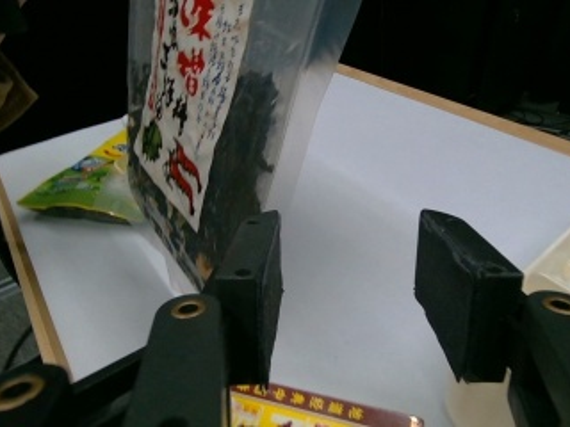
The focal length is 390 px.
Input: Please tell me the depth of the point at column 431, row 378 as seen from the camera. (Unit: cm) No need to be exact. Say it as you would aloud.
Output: Twenty-four centimetres
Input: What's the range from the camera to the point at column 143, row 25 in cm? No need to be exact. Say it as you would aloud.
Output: Twenty-three centimetres
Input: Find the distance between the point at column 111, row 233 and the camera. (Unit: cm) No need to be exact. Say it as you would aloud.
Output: Thirty-eight centimetres
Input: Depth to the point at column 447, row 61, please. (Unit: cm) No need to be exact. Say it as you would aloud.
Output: One hundred fifty-six centimetres
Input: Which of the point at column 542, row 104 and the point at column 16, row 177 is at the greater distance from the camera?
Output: The point at column 542, row 104
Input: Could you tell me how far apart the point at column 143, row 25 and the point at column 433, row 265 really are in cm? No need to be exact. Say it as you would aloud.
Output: Twenty-three centimetres
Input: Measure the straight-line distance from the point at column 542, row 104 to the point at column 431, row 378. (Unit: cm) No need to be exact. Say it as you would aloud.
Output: Two hundred twenty-three centimetres
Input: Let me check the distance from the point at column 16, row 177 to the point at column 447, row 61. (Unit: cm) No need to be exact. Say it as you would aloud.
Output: One hundred fifty-eight centimetres
